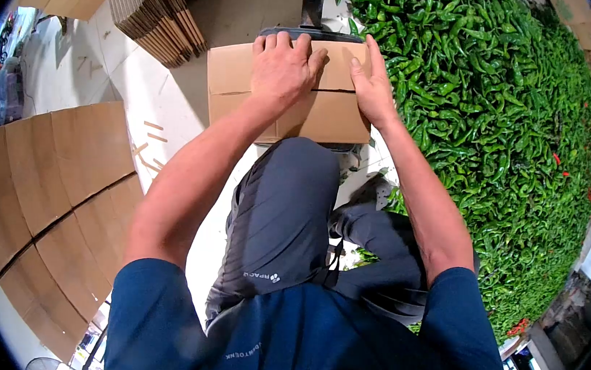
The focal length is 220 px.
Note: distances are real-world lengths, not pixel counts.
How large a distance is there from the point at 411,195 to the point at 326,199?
0.137 metres

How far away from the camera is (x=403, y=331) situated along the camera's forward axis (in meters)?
0.209

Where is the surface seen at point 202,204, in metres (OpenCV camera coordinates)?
(-0.105, 0.022, 0.236)

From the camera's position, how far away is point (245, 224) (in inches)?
13.53

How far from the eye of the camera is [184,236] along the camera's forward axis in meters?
0.210

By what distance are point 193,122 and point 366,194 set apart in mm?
618

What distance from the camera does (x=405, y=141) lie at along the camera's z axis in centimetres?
31.2

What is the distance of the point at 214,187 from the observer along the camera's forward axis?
0.250 meters

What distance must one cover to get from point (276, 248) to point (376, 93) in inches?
11.30

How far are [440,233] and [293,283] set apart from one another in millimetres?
251

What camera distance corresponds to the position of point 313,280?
400mm

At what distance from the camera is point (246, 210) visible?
34.4 cm

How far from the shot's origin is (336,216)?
0.713 meters

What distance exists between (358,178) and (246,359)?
65.9cm

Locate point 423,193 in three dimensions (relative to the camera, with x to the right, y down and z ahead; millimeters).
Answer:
(195, 14, 301)

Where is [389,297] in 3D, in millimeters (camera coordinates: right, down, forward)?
(184, 225, 374)

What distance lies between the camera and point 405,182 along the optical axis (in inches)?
12.82
